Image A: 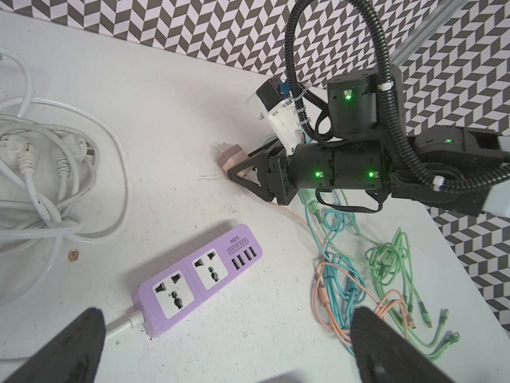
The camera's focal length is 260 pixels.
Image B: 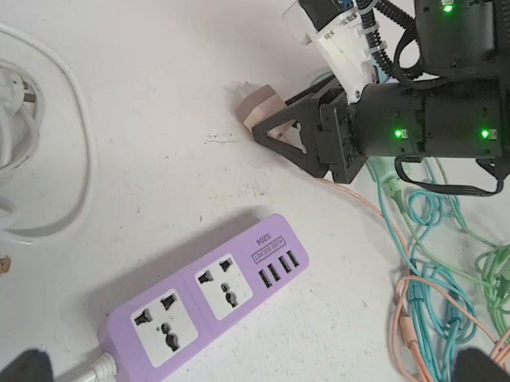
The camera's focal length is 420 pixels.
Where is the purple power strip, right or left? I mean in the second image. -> left
